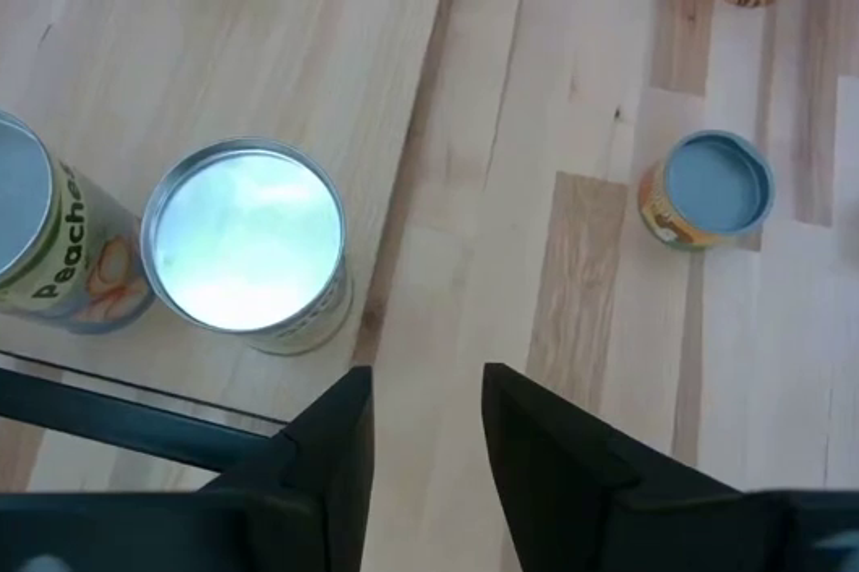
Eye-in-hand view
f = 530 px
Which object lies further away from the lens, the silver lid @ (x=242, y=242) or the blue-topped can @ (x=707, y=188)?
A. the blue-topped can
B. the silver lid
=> A
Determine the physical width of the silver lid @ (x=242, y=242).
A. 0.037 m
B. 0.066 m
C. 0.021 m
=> B
